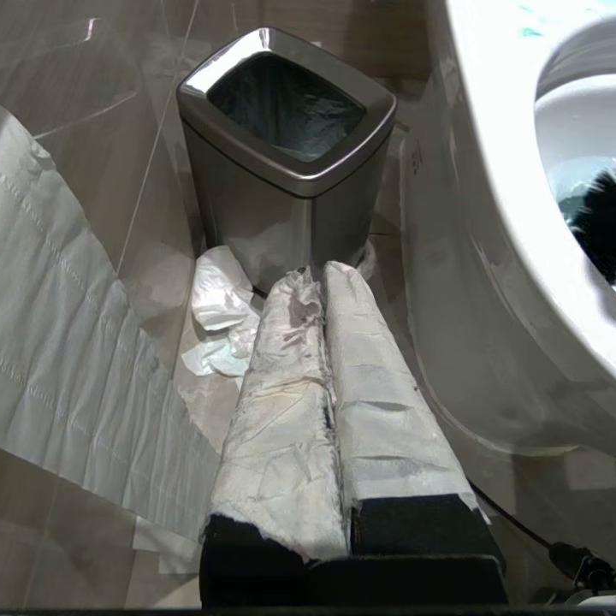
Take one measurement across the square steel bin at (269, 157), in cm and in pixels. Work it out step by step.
Actual size ≈ 24.8 cm
Opposite edges: (194, 173), (392, 132)
Apparent size = √((392 − 194)² + (173 − 132)²) = 202 px
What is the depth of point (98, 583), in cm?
58.4
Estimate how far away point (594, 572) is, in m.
0.546
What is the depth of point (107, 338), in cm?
28.8
